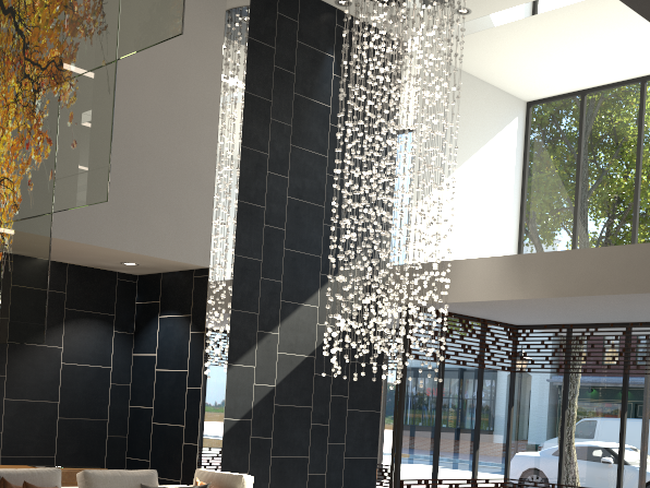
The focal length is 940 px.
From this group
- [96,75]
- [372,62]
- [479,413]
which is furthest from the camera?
[479,413]

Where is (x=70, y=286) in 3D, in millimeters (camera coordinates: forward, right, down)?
(9898, -2624, 458)

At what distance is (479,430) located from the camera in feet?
40.2

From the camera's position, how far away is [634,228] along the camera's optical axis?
39.3ft

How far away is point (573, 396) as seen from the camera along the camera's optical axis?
1217 cm

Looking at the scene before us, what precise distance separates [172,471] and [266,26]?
4705 millimetres

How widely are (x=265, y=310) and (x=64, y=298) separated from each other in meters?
2.05

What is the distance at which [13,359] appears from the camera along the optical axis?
9386 mm

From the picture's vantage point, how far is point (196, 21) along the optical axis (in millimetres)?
9728

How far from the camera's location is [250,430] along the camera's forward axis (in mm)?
9691

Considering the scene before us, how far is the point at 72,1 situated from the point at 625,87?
9.61 m

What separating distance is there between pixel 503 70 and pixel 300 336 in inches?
184

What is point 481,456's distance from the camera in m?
12.4

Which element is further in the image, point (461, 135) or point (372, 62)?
point (461, 135)

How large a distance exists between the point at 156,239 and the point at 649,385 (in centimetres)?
632

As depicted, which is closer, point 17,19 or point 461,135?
point 17,19

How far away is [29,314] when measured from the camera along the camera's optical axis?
13.9 ft

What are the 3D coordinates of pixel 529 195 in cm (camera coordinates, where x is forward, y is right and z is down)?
(1329, 285, -65)

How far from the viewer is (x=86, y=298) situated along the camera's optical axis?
1001 cm

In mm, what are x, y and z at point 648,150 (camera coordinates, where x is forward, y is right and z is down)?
(12095, 4088, -1163)

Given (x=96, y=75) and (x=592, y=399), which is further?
(x=592, y=399)

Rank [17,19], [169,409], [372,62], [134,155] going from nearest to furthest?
[17,19] < [134,155] < [169,409] < [372,62]

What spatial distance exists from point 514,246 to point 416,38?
10.5 feet
